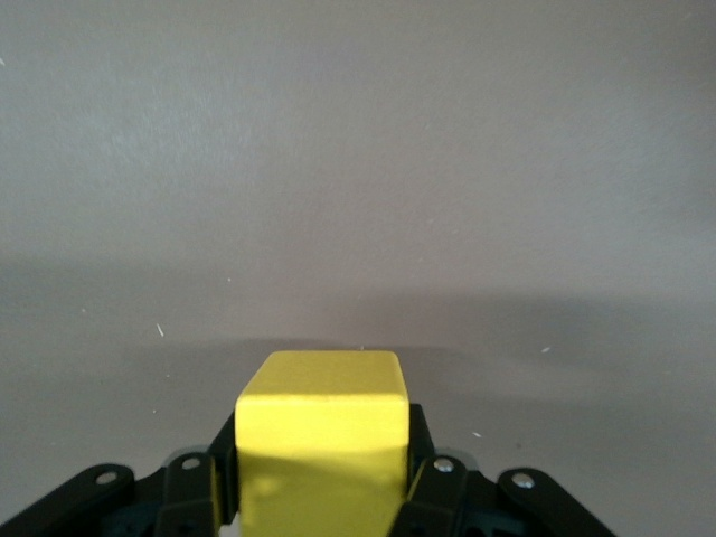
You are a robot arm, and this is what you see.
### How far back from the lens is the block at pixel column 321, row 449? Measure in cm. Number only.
13.0

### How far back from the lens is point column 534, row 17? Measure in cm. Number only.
19.5

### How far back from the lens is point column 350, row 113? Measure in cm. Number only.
20.0

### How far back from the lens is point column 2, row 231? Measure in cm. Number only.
20.8

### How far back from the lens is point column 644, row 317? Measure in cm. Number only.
21.2

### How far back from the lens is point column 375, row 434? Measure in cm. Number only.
13.0

